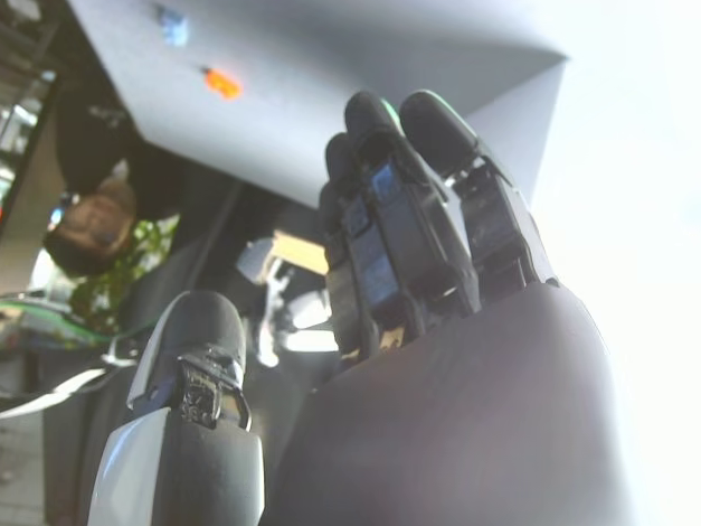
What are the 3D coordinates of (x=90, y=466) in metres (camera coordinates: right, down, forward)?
(-0.606, 0.473, 0.862)

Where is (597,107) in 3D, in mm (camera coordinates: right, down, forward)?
(164, -103, 238)

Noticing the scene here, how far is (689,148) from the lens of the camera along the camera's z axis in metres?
0.268

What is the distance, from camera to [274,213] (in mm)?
939

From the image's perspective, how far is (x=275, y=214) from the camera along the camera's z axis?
938mm

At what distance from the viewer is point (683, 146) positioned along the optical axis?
268 millimetres

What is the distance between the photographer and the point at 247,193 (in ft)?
3.134

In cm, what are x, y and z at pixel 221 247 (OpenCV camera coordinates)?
(-30.8, -3.5, 91.3)

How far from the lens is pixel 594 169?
236 mm

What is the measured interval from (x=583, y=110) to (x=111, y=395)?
1.044 m

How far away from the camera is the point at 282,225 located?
3.041ft

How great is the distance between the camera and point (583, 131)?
232 millimetres

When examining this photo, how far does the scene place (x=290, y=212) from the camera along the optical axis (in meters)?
0.938

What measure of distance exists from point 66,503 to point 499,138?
45.91 inches
